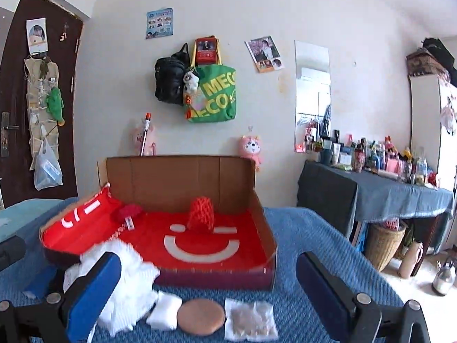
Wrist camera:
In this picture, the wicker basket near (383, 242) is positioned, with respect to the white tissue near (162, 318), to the right.
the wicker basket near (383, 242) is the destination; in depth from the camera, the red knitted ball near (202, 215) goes farther
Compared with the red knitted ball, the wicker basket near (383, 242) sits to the right in the photo.
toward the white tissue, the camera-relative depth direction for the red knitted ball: closer
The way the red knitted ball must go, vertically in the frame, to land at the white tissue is down.
